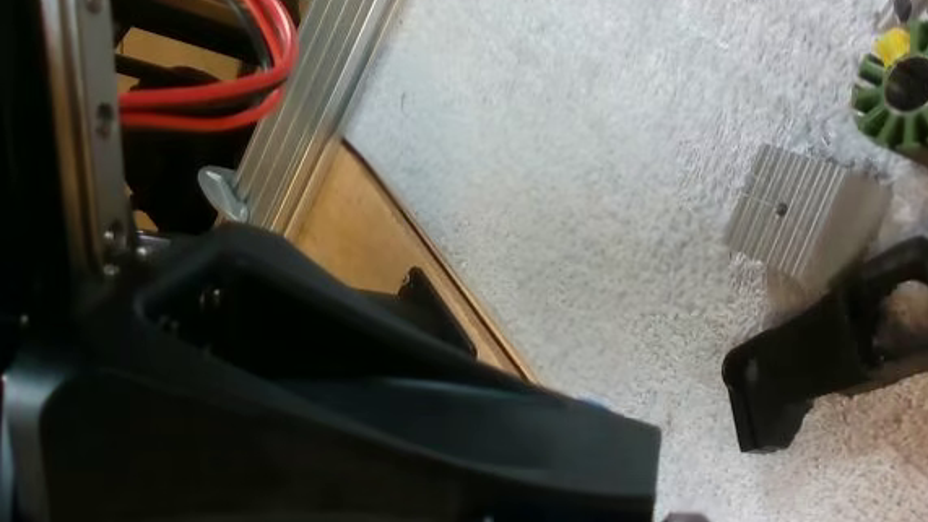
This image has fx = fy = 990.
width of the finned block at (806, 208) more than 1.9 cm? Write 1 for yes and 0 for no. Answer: 1
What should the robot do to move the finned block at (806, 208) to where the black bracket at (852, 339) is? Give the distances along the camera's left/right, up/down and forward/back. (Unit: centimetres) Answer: Right by 1.4 cm, down by 4.4 cm and back by 0.4 cm.
